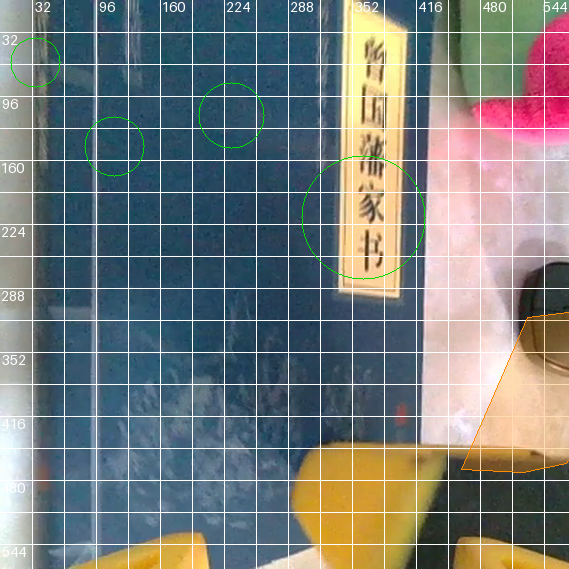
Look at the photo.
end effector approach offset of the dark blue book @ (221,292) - 0.066 m
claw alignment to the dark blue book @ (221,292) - left by 0.027 m, up by 0.023 m
